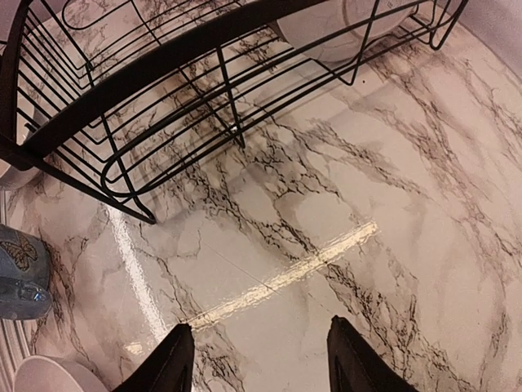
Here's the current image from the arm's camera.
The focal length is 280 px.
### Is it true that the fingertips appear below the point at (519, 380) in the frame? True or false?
False

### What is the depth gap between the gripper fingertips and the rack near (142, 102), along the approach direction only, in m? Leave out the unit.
0.248

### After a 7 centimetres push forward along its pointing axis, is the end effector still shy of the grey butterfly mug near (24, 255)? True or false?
True

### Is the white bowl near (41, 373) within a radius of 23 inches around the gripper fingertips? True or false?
True

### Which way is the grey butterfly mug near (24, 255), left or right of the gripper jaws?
left

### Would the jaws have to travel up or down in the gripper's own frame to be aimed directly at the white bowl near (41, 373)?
down

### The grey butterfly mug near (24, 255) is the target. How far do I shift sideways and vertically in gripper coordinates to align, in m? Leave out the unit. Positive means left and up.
0.220, -0.053

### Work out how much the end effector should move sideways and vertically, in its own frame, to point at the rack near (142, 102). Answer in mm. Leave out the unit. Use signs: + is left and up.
131, 50

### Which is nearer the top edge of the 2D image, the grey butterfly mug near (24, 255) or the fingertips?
The grey butterfly mug near (24, 255)

